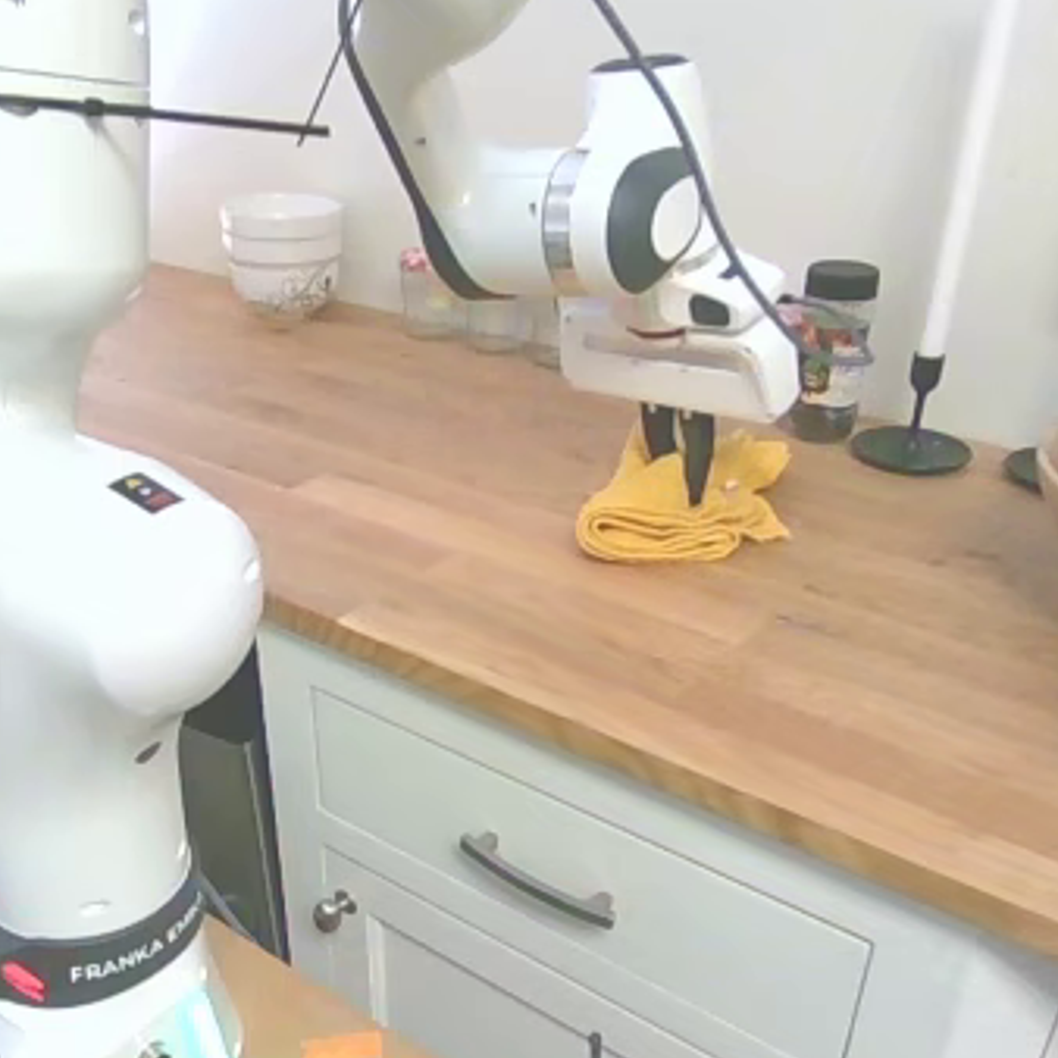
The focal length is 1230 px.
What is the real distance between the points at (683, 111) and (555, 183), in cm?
10.8
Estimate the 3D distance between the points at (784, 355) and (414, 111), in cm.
32.5
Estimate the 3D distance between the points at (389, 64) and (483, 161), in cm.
15.0
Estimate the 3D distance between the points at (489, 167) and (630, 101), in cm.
9.9
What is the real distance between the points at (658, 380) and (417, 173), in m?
0.268
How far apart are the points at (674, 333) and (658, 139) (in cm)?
15.3
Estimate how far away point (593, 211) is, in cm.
77.2
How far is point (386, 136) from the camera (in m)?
0.764
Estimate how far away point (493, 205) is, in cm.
81.1
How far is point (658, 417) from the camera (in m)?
0.988
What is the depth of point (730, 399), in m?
0.920
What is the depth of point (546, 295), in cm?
83.8
